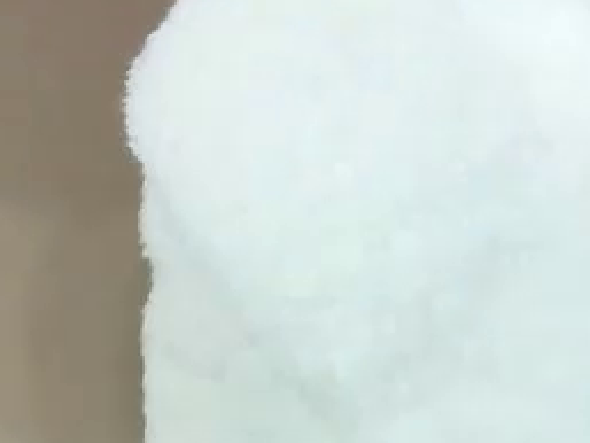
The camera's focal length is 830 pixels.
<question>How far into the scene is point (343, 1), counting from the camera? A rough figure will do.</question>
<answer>8cm</answer>
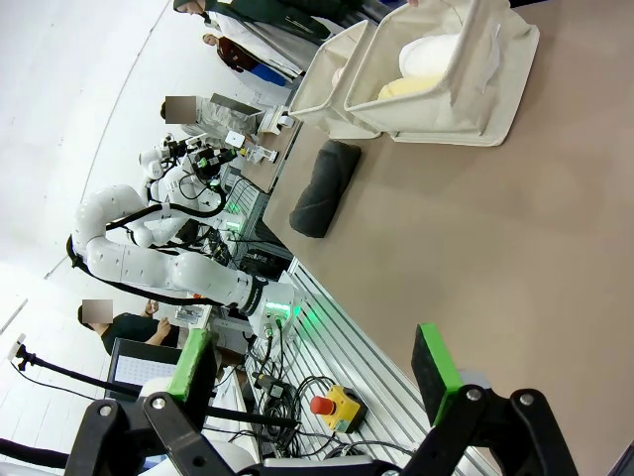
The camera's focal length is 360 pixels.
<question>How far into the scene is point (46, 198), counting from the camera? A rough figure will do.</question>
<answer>407cm</answer>
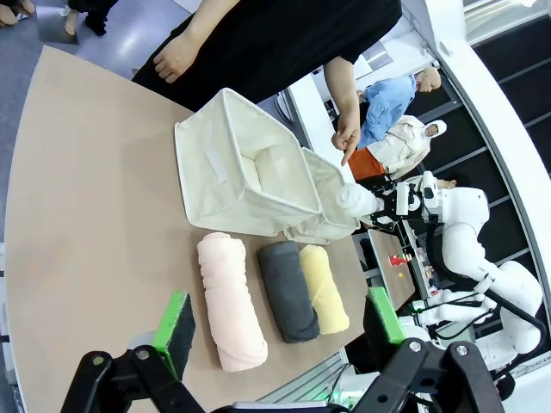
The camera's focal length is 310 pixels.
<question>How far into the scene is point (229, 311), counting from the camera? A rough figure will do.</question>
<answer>43cm</answer>
